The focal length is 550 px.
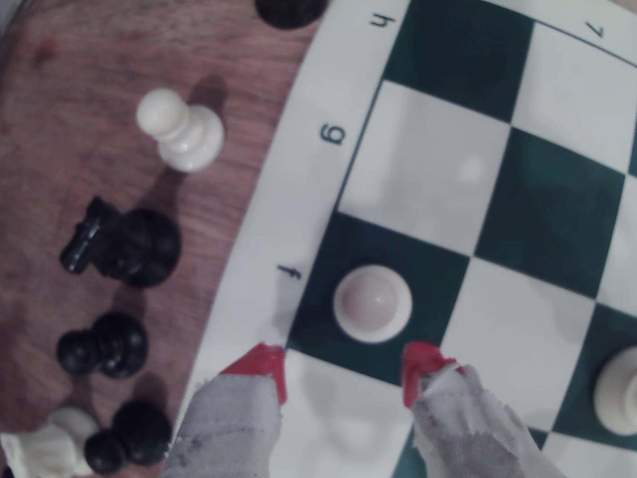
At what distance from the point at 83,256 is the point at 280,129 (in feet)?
0.21

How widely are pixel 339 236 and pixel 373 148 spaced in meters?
0.03

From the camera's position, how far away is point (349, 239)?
14.0cm

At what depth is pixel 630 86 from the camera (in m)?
0.14

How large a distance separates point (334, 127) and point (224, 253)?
1.75 inches

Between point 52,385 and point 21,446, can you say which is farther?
point 52,385

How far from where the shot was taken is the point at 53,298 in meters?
0.15

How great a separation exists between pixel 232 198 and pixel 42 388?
0.291 feet

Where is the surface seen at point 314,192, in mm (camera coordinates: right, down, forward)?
(-1, -12, 143)

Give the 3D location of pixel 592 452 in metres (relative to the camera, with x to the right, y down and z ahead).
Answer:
(0.076, 0.060, 0.126)

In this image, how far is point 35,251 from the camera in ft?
0.50

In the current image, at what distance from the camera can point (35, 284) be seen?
15.1cm

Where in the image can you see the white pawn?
(372, 303)

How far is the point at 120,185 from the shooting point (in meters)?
0.15

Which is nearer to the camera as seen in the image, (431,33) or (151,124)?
(151,124)

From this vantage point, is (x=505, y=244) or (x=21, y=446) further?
(x=505, y=244)

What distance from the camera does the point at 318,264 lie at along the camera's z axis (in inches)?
5.53

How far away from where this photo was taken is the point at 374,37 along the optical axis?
5.74 inches
